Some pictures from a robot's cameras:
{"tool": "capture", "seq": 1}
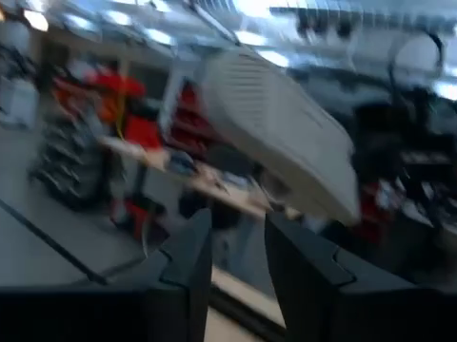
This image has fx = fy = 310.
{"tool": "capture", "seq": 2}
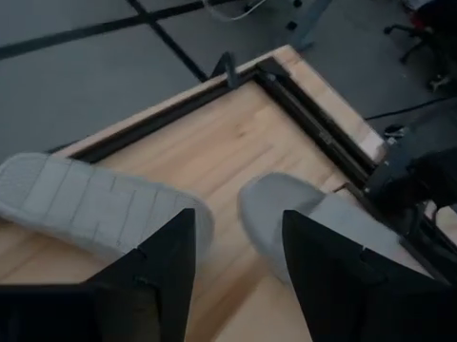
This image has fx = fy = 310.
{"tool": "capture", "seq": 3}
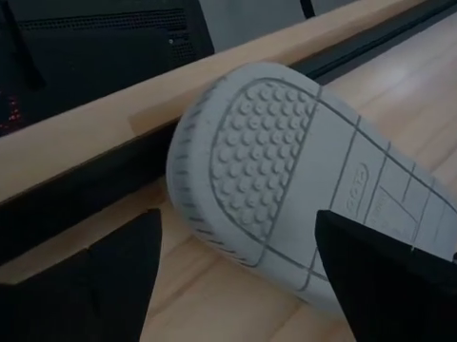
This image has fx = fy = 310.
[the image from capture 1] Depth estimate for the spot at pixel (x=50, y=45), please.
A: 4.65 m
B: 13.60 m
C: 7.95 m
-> A: 4.65 m
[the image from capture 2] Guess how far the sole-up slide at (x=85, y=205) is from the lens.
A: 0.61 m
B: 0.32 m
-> B: 0.32 m
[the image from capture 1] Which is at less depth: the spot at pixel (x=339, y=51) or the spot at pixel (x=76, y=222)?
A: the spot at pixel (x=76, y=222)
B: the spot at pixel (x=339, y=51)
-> A: the spot at pixel (x=76, y=222)
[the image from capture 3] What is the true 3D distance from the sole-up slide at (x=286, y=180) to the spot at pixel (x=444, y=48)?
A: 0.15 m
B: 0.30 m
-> B: 0.30 m
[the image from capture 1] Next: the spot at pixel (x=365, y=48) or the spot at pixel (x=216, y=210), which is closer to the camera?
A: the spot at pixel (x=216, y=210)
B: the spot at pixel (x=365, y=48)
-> A: the spot at pixel (x=216, y=210)
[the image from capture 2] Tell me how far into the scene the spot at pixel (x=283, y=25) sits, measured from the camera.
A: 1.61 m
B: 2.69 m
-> B: 2.69 m
